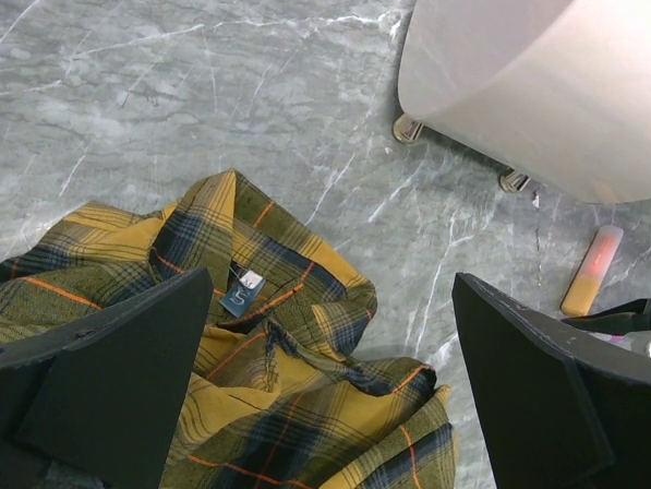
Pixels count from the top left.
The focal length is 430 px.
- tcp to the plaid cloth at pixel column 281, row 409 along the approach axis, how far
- 0.6 centimetres
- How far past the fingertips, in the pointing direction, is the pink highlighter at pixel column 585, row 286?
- 15.0 centimetres
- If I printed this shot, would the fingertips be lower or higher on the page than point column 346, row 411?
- higher
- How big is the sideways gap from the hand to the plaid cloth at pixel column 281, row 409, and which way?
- left: 3.8 centimetres
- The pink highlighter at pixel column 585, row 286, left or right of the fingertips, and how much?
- right: 24.4 centimetres
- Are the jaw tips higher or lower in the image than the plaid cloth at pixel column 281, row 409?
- higher
